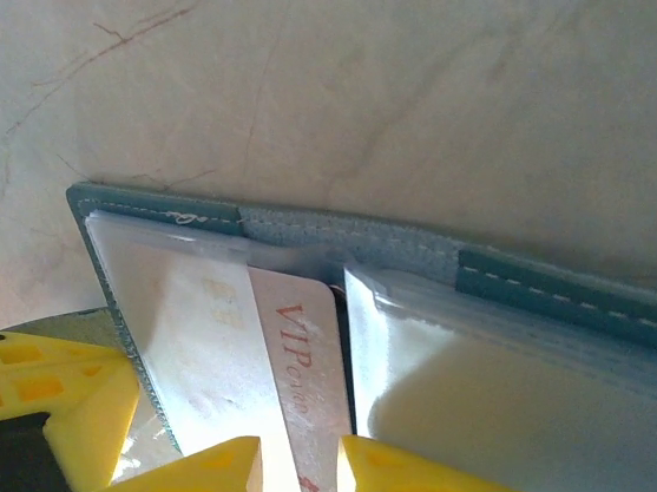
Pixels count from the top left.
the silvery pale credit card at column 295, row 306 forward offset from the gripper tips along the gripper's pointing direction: 9 millimetres.
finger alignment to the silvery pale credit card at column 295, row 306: 1 millimetre to the left, 30 millimetres up.
